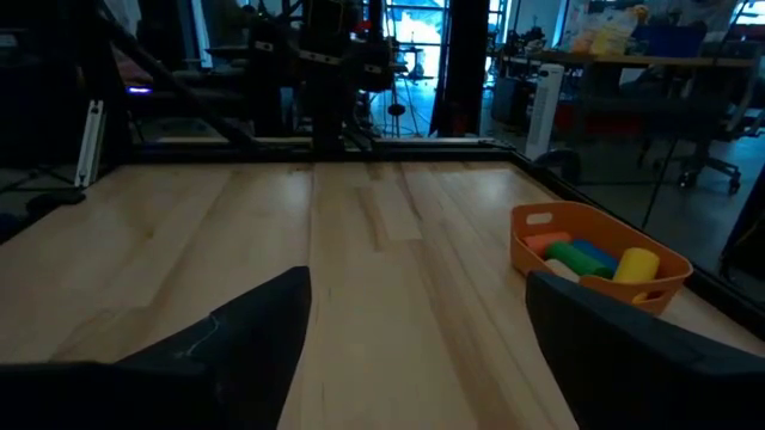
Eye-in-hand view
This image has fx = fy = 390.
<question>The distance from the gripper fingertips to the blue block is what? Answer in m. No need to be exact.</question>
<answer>0.36</answer>
